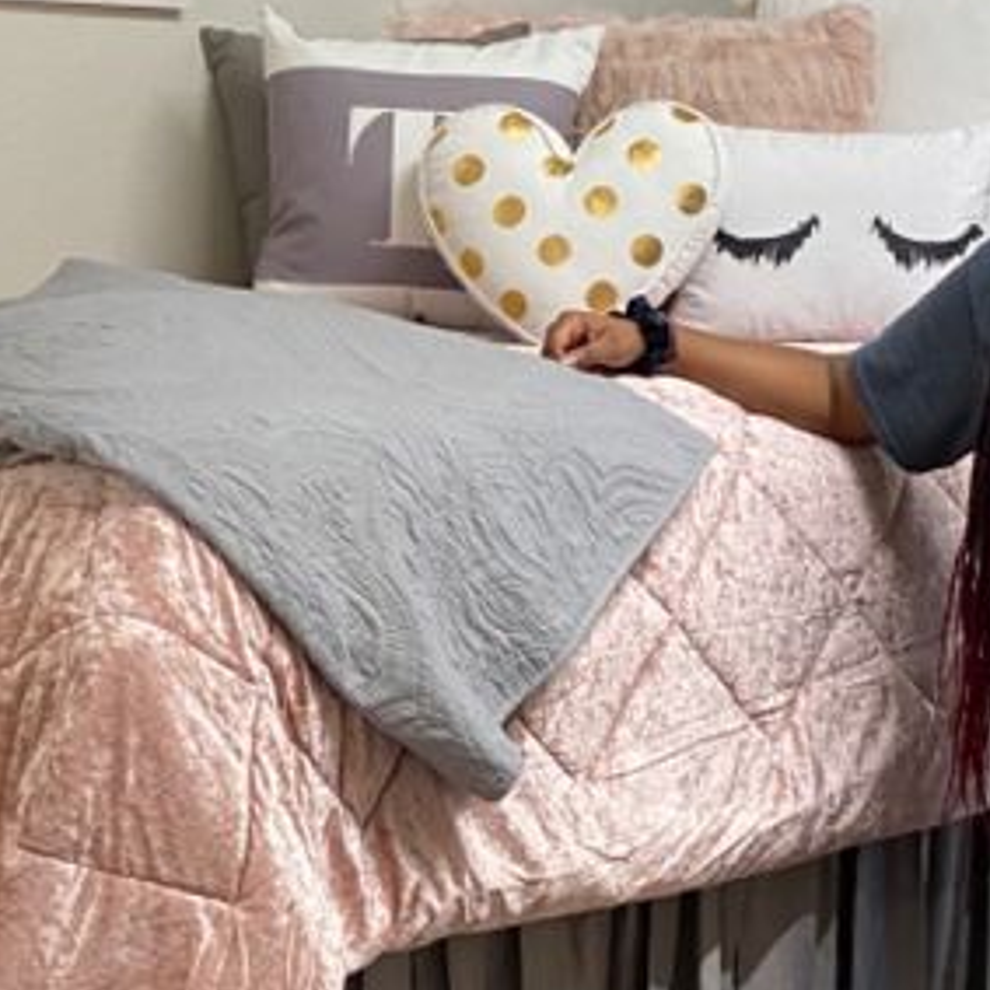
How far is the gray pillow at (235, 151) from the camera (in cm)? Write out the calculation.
Edges: (212, 25), (251, 284)
Real size ≈ 29.5 cm
Apparent size = √((251 - 212)² + (284 - 25)²) = 262 px
Focal length ≈ 2710 px
Depth = focal length · real size / apparent size = 2710 · 29.5 / 262 = 305.1 cm
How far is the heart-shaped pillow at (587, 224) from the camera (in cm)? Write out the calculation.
Edges: (417, 209), (718, 209)
Real size ≈ 29.9 cm
Apparent size = 718 - 417 = 301 px
Depth = focal length · real size / apparent size = 2710 · 29.9 / 301 = 269.2 cm
